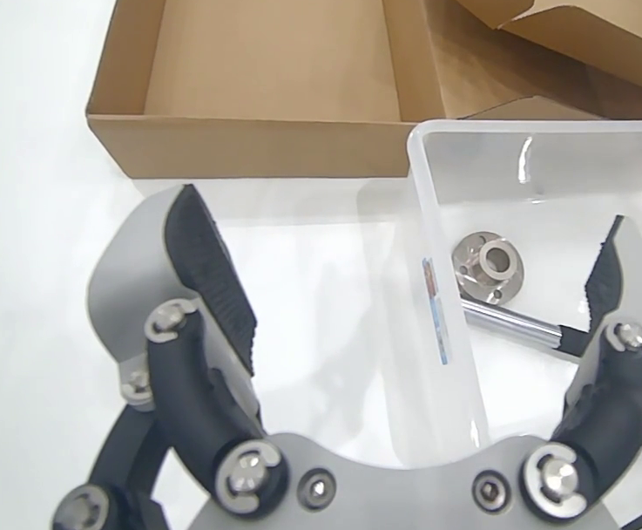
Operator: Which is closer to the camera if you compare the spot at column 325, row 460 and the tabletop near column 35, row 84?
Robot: spot at column 325, row 460
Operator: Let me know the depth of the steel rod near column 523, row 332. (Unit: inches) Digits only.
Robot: 11.7
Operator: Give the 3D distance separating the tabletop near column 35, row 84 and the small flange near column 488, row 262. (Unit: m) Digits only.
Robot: 0.383
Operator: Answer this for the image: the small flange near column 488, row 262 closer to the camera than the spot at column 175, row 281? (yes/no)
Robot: No.
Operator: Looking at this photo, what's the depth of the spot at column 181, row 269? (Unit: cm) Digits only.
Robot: 9.7
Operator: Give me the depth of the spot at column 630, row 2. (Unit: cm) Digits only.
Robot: 32.9
